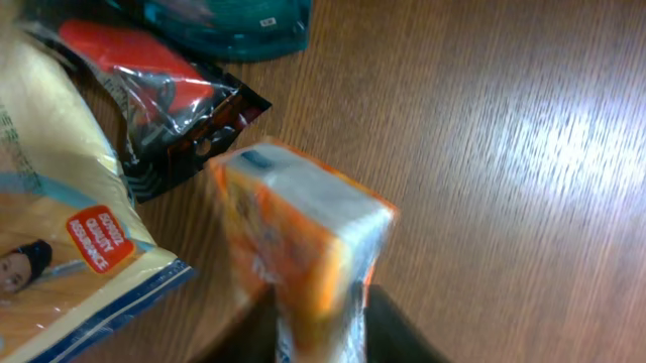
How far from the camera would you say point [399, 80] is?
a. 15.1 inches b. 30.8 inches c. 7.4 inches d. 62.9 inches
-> c.
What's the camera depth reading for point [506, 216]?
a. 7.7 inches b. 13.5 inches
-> a.
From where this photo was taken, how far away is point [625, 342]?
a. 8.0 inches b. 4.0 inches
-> a.
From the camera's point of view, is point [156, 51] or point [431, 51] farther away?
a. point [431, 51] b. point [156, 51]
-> a.
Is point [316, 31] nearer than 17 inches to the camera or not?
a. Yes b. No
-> a.
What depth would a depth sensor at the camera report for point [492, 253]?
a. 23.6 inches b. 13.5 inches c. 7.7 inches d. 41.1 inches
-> c.
